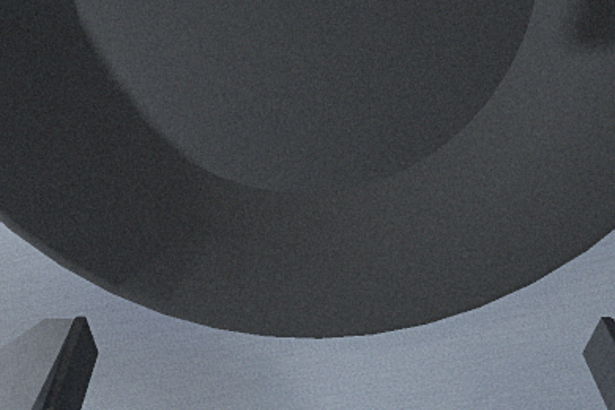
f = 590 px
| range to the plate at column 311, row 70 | 0.144 m |
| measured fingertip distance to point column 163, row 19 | 0.084 m |
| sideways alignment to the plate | left 0.006 m |
